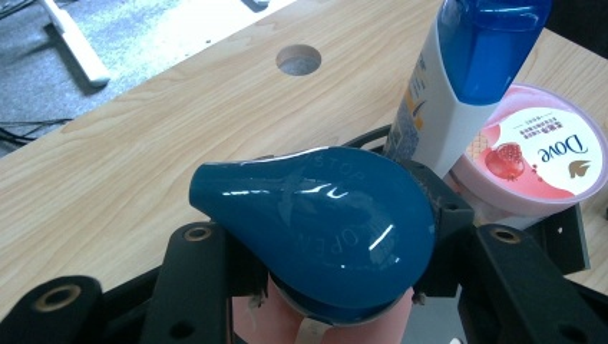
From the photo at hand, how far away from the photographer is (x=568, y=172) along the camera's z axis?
188 mm

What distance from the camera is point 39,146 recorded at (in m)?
0.29

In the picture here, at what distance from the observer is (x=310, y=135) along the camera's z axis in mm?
292

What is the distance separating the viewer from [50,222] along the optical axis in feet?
0.83

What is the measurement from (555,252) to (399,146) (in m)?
0.14

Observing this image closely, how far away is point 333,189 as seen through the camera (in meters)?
0.07

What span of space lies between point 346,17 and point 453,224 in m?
0.36

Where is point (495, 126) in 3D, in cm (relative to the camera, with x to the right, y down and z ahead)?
(12.7, -3.0, 20.5)

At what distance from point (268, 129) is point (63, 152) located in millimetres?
192

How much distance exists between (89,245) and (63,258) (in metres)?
0.02

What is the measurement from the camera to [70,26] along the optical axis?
1.30 meters

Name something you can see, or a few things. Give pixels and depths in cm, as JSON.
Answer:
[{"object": "white bottle", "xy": [445, 108], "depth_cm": 14.6}, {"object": "glossy dark-blue teardrop cap", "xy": [323, 230], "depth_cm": 6.9}, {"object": "jar", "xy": [534, 154], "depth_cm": 19.4}]

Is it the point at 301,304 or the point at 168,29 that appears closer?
the point at 301,304

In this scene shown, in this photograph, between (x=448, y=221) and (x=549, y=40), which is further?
(x=549, y=40)

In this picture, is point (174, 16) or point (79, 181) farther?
point (174, 16)

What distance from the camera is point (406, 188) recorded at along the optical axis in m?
0.07

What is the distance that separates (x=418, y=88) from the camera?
6.52 inches

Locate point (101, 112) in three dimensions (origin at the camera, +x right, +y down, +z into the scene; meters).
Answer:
(-0.204, -0.060, 0.311)
